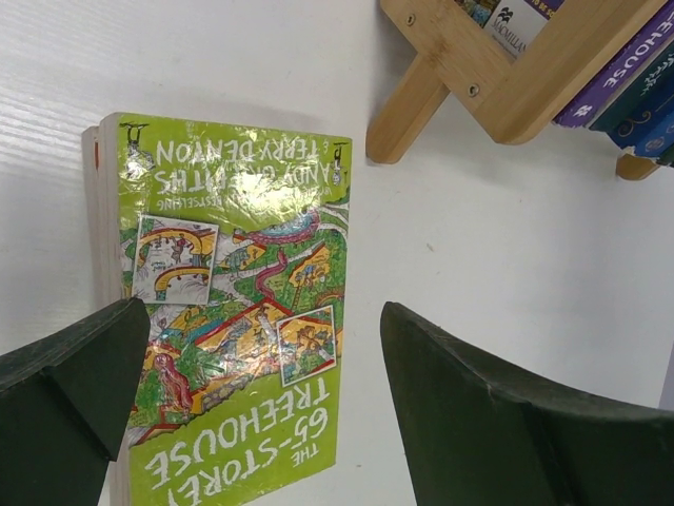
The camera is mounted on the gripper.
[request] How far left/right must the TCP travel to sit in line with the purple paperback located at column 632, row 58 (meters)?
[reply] 0.161m to the right.
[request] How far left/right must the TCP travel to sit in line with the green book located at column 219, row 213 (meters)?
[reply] 0.023m to the left.
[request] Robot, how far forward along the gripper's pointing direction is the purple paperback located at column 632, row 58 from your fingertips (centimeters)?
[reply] 11.5cm.
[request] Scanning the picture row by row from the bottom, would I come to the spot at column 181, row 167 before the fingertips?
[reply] No.
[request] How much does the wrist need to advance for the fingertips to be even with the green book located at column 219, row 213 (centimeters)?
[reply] 7.0cm.
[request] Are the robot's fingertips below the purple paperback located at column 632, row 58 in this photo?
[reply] Yes.
